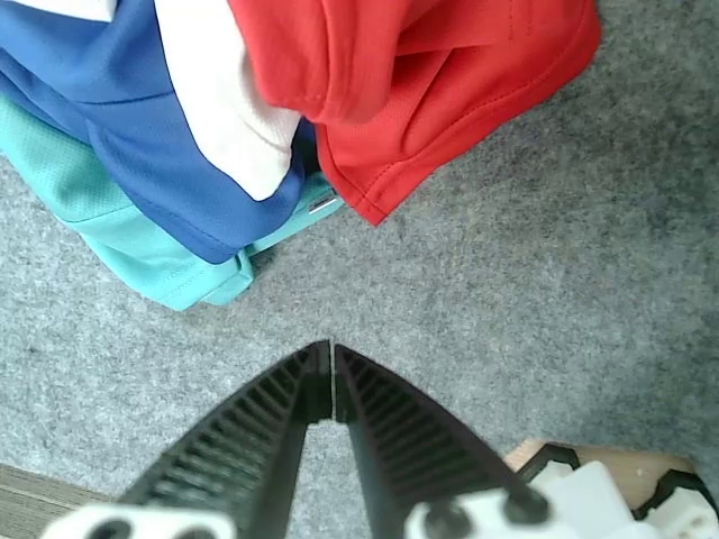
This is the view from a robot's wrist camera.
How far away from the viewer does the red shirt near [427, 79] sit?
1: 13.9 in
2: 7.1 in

2

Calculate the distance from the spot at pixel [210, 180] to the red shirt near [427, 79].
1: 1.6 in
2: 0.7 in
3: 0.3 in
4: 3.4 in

4

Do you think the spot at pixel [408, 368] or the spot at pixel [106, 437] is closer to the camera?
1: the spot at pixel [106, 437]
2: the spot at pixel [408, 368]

2

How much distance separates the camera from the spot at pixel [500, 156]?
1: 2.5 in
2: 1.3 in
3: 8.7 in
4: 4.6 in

3

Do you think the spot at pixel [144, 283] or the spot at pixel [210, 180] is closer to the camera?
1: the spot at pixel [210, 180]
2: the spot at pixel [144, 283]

1

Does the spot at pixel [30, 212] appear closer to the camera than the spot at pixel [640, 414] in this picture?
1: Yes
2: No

2

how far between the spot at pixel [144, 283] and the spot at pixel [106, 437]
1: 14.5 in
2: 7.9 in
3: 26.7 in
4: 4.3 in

4

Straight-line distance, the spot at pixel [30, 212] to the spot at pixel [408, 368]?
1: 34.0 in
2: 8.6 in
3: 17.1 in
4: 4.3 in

2

